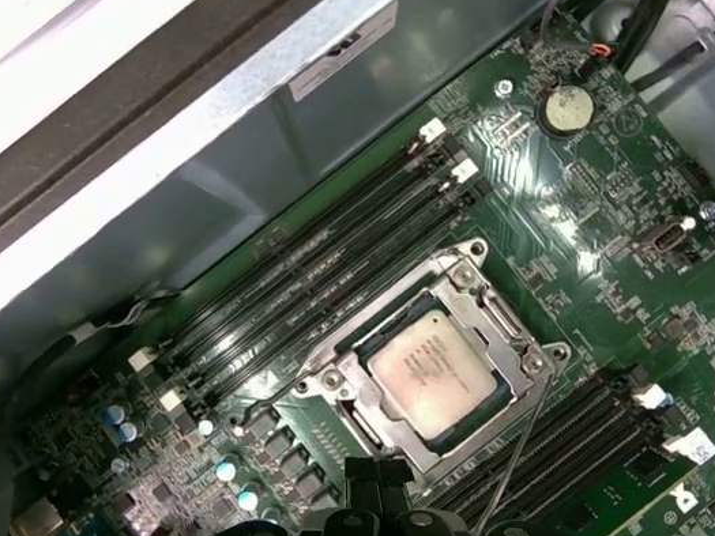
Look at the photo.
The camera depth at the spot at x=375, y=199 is 0.228 m.
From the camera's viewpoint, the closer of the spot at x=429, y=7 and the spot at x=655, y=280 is the spot at x=429, y=7.
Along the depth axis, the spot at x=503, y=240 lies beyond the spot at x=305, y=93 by 0.104 m.
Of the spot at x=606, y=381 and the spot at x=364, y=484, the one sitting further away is the spot at x=606, y=381.
